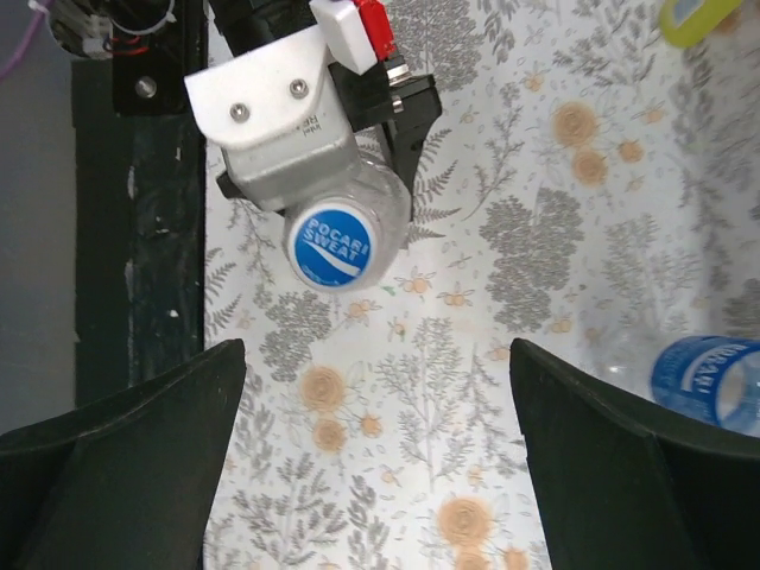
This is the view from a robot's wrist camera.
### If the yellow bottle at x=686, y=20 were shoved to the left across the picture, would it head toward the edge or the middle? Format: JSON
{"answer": "the middle"}

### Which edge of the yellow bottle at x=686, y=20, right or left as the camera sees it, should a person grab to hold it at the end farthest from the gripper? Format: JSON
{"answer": "right"}

